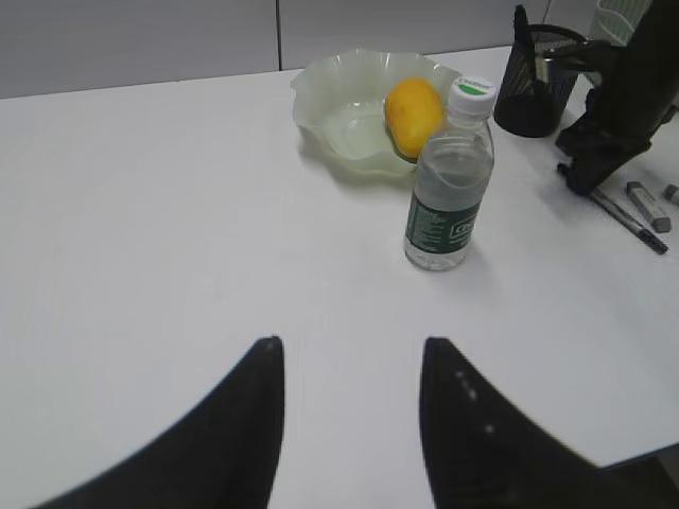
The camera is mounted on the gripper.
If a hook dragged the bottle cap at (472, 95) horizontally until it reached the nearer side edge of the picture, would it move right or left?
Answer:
Right.
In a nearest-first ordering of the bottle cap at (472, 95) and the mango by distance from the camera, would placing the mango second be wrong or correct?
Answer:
Correct.
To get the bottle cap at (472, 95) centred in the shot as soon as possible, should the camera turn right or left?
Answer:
Right.
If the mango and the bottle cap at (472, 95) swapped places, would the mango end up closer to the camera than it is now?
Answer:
Yes.
